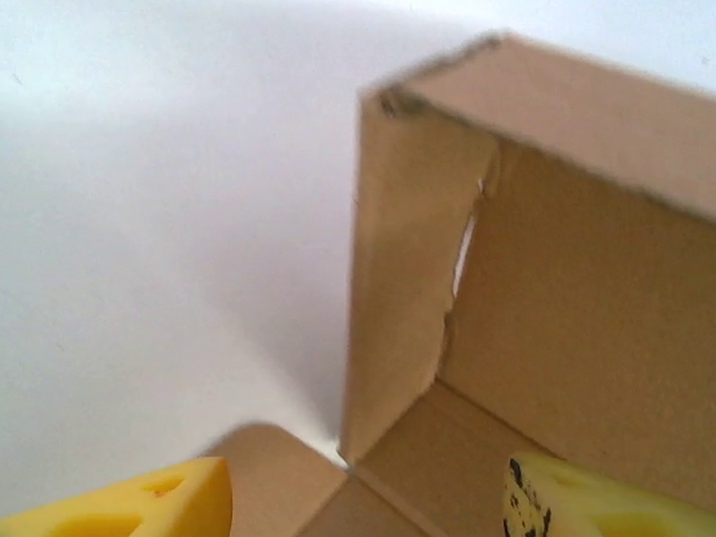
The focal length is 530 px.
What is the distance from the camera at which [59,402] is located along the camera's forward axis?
0.113 metres

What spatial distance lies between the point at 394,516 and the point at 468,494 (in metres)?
0.025

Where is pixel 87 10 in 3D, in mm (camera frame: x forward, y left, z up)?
(133, 68, 65)

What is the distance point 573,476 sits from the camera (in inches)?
3.12

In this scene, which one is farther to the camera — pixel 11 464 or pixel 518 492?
pixel 11 464

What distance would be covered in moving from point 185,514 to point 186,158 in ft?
0.307

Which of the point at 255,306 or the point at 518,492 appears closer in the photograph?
the point at 518,492

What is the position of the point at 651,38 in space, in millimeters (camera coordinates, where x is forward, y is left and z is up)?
(268, -149, 117)

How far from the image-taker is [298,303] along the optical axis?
14.6 centimetres

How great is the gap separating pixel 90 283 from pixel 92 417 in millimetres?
30

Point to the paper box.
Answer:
[406,274]

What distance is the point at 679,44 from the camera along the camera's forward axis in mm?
281

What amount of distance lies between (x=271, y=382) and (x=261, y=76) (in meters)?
0.088

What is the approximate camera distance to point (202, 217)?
0.450 ft

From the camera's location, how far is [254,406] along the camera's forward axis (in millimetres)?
134

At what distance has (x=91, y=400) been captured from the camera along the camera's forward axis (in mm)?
117

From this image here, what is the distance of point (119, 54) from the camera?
13.5cm
